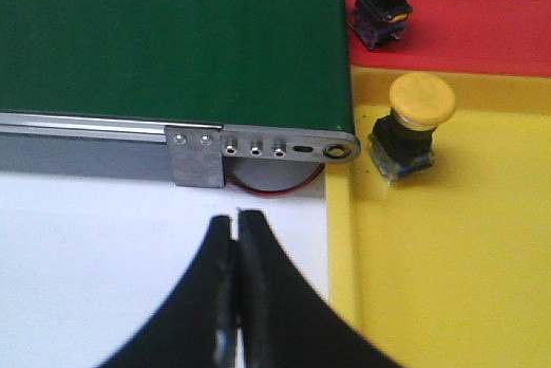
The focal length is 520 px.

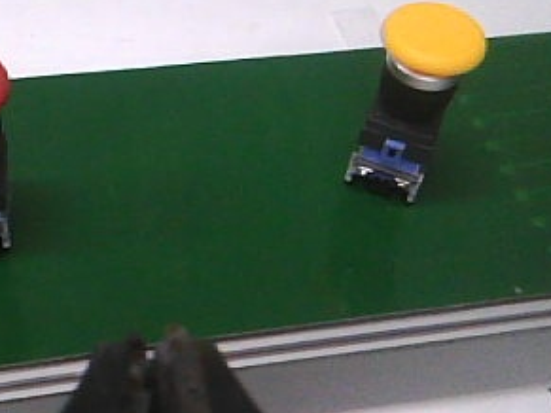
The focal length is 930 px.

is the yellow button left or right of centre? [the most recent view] right
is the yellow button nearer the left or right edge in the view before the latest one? right
